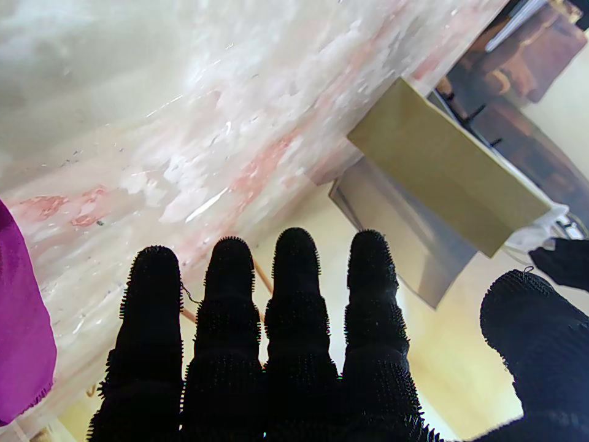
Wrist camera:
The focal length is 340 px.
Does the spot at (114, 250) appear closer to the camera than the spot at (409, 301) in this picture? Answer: Yes.
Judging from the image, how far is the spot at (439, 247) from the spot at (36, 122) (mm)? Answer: 856 millimeters.
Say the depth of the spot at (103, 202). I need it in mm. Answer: 167 millimeters.
